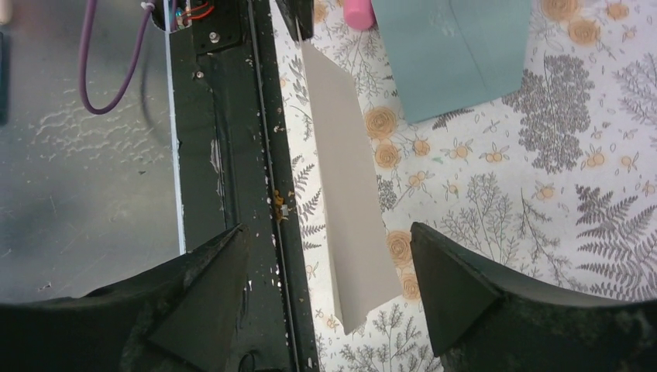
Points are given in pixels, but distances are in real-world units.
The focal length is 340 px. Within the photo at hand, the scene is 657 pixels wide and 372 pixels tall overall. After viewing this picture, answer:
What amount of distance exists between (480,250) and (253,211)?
262 millimetres

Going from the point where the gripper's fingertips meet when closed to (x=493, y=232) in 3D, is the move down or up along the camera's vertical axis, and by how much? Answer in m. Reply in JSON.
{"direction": "down", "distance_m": 0.026}

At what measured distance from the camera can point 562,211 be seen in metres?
0.338

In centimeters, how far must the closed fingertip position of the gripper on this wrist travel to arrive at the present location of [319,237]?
24.4

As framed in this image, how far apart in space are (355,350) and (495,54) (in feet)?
1.174

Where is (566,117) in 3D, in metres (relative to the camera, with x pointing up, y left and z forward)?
(0.077, -0.249, 0.351)

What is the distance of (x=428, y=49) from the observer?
37.3 centimetres

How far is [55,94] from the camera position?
51.1 cm

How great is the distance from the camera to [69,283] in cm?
45.2

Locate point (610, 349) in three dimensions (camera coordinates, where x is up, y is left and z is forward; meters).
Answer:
(-0.022, -0.039, 0.046)

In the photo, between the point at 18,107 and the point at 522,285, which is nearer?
the point at 522,285

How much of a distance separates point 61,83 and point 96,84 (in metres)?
0.068

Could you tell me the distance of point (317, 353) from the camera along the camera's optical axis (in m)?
0.374

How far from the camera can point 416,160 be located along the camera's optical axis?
14.91 inches

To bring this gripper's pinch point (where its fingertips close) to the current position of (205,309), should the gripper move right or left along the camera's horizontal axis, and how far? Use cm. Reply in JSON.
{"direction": "left", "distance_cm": 3.6}

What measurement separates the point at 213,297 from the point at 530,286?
87 millimetres

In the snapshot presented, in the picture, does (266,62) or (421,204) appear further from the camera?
(266,62)

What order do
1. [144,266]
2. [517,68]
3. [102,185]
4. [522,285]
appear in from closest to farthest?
[522,285] → [517,68] → [144,266] → [102,185]

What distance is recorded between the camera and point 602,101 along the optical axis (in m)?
0.346

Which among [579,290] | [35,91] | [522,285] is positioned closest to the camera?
[522,285]

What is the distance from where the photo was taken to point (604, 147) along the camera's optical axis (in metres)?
0.339

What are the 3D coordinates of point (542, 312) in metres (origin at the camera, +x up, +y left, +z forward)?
(-0.021, -0.035, 0.055)

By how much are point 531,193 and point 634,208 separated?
0.303 feet

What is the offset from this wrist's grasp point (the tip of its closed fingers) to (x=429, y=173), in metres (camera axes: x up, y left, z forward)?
(0.036, -0.110, 0.224)

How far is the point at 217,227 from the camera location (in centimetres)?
41.6

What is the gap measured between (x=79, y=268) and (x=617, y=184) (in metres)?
0.651

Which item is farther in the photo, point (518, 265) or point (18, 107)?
point (18, 107)
